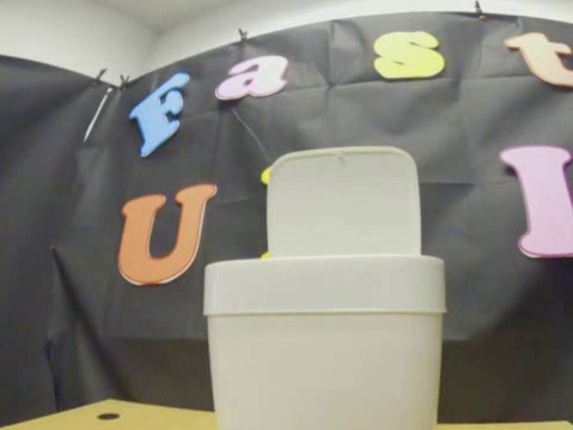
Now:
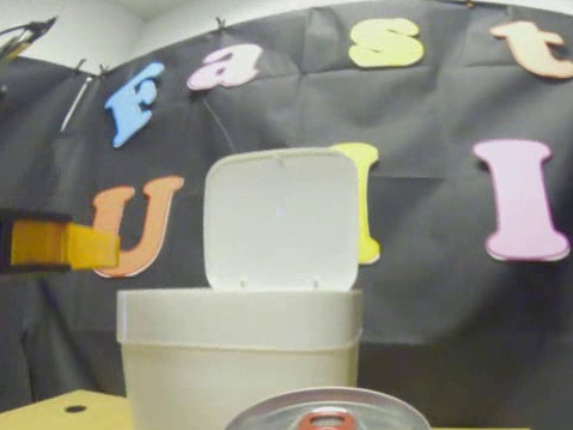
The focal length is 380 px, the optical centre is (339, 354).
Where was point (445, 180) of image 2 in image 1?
[475, 185]
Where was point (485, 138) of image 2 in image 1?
[509, 144]
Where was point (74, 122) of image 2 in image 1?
[97, 132]
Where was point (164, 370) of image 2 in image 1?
[260, 337]
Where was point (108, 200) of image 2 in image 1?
[138, 208]
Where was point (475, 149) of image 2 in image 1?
[501, 155]
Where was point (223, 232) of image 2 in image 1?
[284, 225]
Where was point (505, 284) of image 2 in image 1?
[537, 281]
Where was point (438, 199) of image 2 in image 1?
[470, 203]
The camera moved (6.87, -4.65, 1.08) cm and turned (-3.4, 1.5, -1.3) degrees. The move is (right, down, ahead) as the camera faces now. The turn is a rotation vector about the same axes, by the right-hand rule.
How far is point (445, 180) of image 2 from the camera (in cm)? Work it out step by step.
In image 1: (475, 185)
Lens distortion: too large to triangulate
Depth by eye ≈ 68.0 cm
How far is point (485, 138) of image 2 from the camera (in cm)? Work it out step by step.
In image 1: (509, 144)
Lens distortion: too large to triangulate
Depth by eye ≈ 64.1 cm
